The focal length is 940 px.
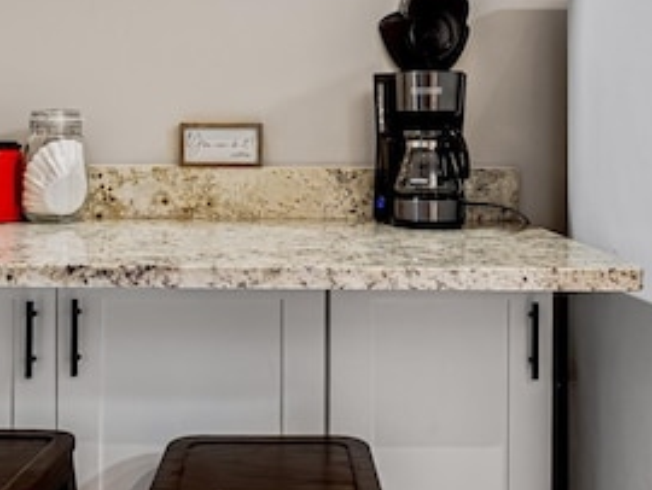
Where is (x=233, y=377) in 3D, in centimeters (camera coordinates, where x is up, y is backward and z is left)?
(-24, -172, 17)

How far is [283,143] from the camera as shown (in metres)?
1.97

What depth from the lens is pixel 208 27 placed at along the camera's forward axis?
194cm

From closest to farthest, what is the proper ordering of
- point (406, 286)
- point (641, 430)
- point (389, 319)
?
point (406, 286) < point (641, 430) < point (389, 319)

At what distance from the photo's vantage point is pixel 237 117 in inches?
77.3

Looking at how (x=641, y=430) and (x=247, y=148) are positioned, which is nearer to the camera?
(x=641, y=430)

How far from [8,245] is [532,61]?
1127 mm

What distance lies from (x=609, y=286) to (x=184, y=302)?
30.9 inches

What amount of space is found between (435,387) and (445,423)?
0.07 m

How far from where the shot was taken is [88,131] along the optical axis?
195cm

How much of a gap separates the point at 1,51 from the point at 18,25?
7 cm

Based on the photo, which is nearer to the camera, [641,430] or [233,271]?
[233,271]

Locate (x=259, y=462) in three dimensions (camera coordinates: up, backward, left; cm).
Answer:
(-33, -149, 10)

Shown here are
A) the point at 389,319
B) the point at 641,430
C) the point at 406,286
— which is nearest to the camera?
the point at 406,286

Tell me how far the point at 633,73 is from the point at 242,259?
2.15 ft

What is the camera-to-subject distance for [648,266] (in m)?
1.35

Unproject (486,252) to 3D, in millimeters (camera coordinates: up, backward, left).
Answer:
(-8, -1385, -235)

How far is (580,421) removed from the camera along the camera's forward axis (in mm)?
1838

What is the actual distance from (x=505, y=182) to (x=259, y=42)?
0.59m

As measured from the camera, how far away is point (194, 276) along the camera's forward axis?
1.20 meters

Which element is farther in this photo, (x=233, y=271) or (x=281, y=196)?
(x=281, y=196)

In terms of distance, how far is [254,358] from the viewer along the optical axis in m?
1.72

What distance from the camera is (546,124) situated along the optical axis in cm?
196
